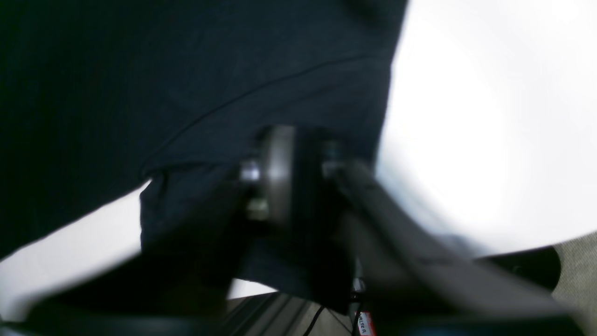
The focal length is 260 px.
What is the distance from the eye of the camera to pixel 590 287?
0.68 metres

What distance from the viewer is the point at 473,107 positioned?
0.475 feet

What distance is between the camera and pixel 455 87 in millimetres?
147

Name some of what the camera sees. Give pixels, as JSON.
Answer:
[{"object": "blurred red-and-white tag", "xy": [366, 324]}]

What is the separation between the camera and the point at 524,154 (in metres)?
0.14

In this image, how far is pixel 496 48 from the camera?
0.14m

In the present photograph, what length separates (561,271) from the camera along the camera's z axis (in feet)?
2.29

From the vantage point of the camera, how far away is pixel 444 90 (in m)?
0.15

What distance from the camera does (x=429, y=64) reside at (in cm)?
15.0

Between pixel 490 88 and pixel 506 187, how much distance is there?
56mm

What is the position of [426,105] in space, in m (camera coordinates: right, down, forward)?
(0.076, -0.038, 0.152)

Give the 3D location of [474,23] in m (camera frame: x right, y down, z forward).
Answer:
(0.099, -0.081, 0.142)
